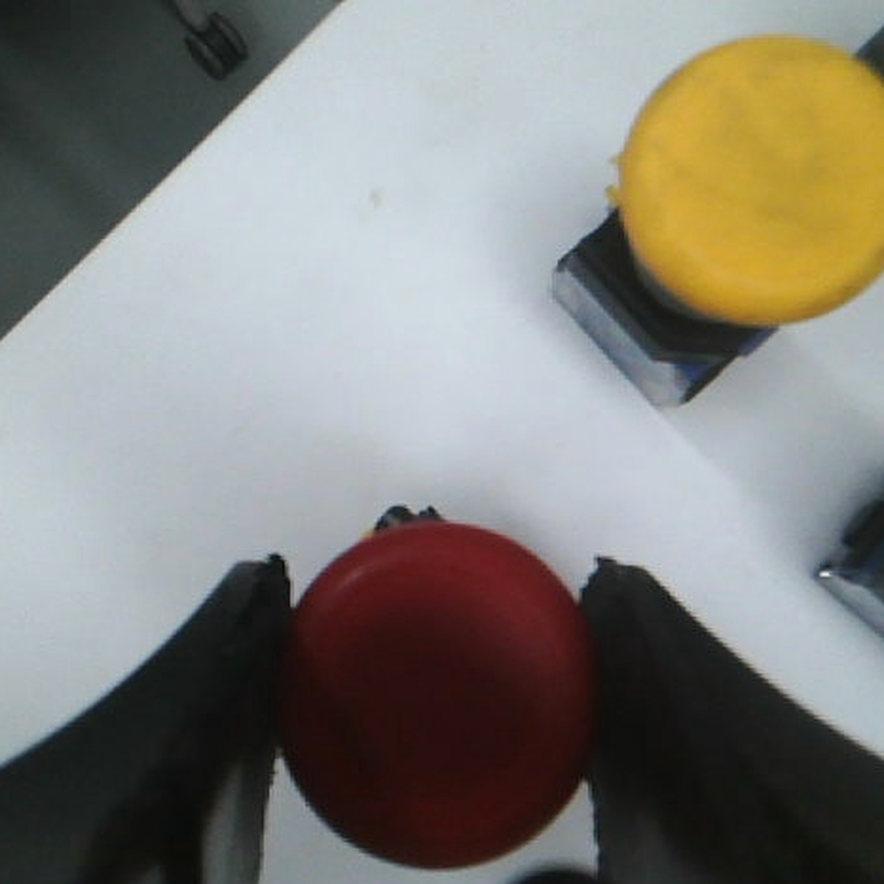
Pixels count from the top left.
Which direction, left or right, is a sideways-moving arm going if it passes over the yellow button located at (769, 190) before the red button located at (441, 672)?
=> left
Suppose the picture is mirrored left-to-right. Is the yellow button located at (769, 190) then to the right or left of the red button located at (441, 672)?
=> left
